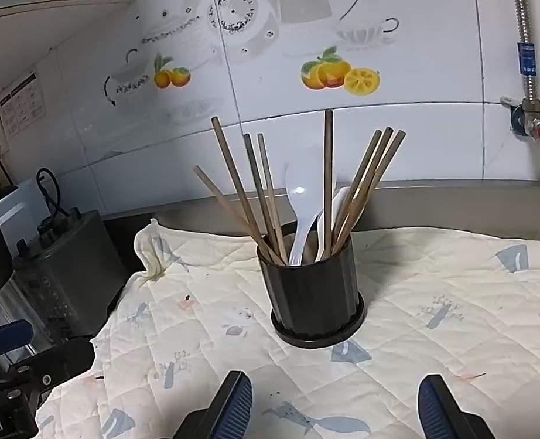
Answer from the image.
1. What's the camera depth reading for the spot at (x=67, y=267), in centimeters? Tell me briefly.
Around 48.4 cm.
2. Answer this for the image: the spot at (x=313, y=381) closer to the camera than the spot at (x=438, y=261)? Yes or no?
yes
3. What's the depth of the spot at (x=438, y=230) in this frame, in centimeters? Tell me briefly.
I'd estimate 45.1 cm.
